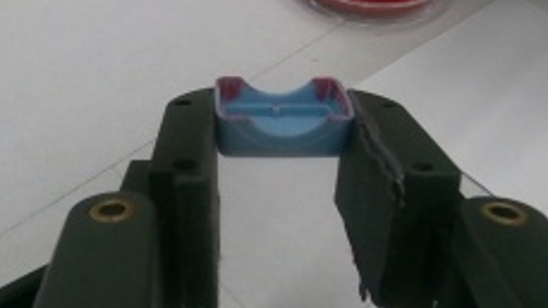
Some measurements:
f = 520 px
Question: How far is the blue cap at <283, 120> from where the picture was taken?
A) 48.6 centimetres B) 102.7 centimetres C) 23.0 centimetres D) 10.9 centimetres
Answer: D) 10.9 centimetres

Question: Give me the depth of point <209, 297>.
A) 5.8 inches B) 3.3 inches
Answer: B) 3.3 inches

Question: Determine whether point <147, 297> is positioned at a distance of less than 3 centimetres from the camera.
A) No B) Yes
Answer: A) No

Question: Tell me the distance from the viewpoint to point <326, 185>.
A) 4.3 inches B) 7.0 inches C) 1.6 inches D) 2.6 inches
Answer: B) 7.0 inches

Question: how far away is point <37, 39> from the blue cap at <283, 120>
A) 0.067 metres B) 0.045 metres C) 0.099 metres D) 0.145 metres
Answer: D) 0.145 metres

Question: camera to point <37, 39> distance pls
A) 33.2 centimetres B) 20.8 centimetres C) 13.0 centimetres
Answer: B) 20.8 centimetres

